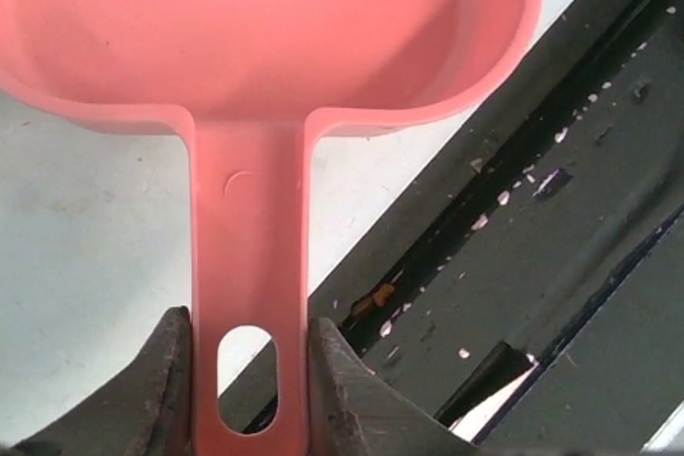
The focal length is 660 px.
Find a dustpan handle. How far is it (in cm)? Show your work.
Position in the image: (248, 158)
Endpoints: (193, 312), (306, 312)
Size in the image = 306 - 193 = 113 px
Actual size ≈ 2.4 cm
Depth = focal length × actual size / size in the image = 660 × 2.4 / 113 = 14.0 cm
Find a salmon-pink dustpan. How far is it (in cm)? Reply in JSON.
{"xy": [253, 19], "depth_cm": 16.8}
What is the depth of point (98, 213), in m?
0.22
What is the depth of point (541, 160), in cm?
24.9
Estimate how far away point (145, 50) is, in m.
0.17
